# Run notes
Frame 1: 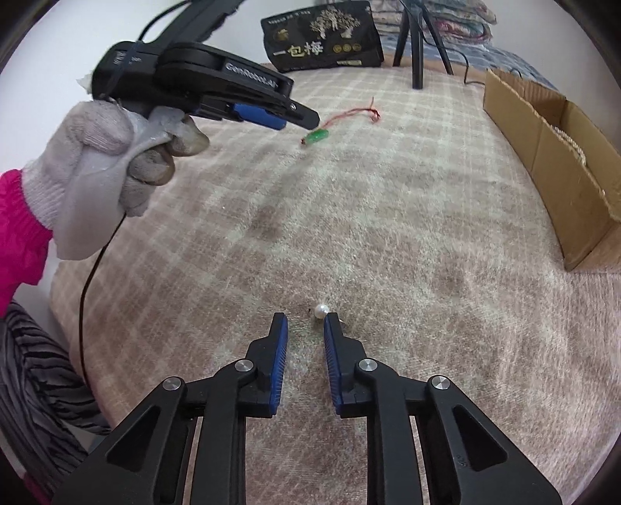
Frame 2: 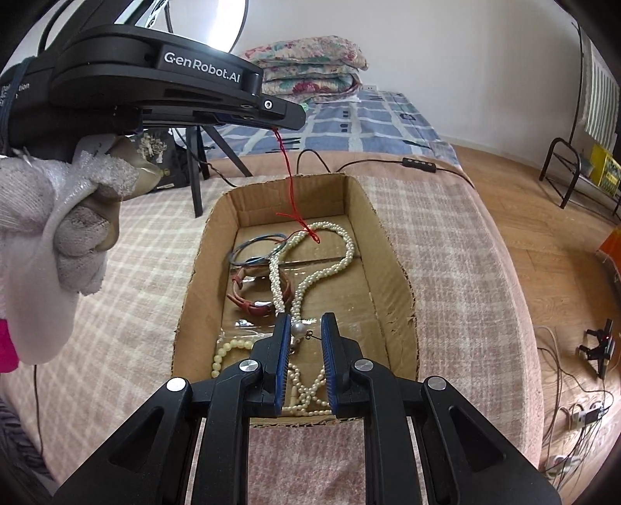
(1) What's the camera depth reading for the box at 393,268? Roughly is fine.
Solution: 19 centimetres.
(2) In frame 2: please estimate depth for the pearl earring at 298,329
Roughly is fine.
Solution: 20 centimetres.
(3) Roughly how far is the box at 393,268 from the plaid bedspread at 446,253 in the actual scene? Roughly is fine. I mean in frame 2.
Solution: 12 centimetres.
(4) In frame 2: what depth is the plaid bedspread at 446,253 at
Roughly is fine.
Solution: 25 centimetres.
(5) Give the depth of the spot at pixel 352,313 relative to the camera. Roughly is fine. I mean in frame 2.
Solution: 22 centimetres.
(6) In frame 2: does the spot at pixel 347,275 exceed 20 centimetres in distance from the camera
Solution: Yes.
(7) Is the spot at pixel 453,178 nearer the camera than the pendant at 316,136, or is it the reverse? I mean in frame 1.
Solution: The spot at pixel 453,178.
